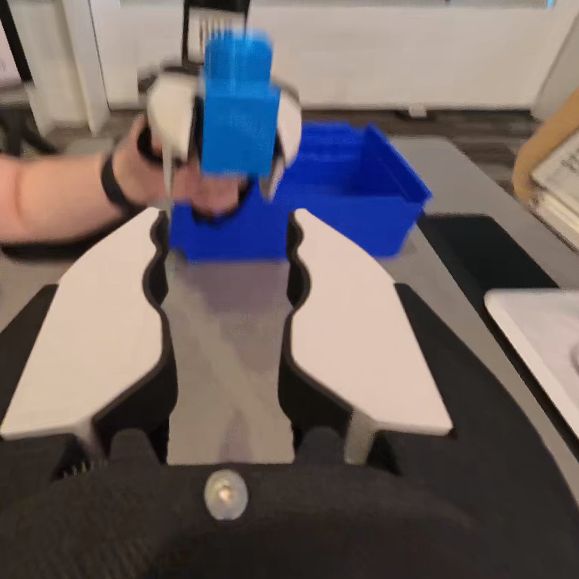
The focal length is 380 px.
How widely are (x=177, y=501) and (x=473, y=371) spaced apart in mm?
58

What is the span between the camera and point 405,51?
2650 mm

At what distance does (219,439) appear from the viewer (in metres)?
0.32

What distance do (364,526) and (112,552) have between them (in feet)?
0.10

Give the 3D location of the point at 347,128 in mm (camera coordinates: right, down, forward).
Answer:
(84, -251, 558)

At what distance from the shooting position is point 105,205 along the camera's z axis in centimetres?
37.7

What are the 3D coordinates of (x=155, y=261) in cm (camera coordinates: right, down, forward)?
(-3.7, -0.9, 9.6)

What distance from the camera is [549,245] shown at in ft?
1.84

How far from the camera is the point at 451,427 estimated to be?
2.81 inches

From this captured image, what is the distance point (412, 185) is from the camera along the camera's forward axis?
0.46 m

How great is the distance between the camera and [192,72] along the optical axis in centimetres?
21.5

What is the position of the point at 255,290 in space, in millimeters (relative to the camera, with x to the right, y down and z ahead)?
(-43, -4, 436)

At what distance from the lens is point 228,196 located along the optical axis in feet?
0.86

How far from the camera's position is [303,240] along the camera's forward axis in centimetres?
11.0
